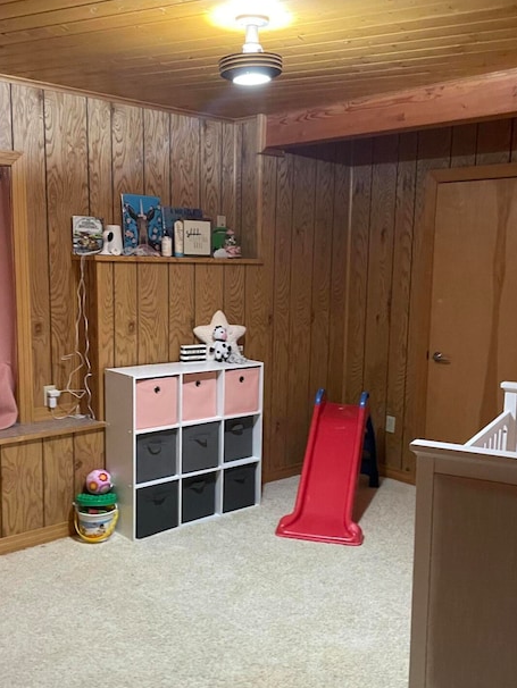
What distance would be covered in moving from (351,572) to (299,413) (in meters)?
1.69

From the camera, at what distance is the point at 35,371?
12.9 feet

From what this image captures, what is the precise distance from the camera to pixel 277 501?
4.47 metres

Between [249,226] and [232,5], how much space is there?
2161 millimetres

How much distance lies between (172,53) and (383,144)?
2.09 metres

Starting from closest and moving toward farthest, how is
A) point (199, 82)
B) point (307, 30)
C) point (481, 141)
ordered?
point (307, 30)
point (199, 82)
point (481, 141)

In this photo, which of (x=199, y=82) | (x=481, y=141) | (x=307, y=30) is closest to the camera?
(x=307, y=30)

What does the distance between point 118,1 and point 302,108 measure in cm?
184

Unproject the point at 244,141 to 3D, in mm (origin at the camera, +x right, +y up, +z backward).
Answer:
(-84, 1257, -4620)

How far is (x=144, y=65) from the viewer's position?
11.0ft

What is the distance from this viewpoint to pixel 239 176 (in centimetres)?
467

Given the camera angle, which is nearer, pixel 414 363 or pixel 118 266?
pixel 118 266

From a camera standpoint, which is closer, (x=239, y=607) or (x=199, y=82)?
(x=239, y=607)

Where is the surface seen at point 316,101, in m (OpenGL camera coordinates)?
(0.31, 1.31, -4.02)

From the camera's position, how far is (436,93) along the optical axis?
140 inches

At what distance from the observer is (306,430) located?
5.08 m

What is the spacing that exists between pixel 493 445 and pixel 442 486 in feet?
2.55

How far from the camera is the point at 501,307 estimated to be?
4.30 m

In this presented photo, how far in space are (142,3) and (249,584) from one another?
2.40 m

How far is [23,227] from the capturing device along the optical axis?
379 centimetres

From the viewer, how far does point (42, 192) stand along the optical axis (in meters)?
3.85

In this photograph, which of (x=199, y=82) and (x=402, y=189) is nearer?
(x=199, y=82)

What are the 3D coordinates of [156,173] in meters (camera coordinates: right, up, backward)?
(-0.59, 0.98, -4.29)
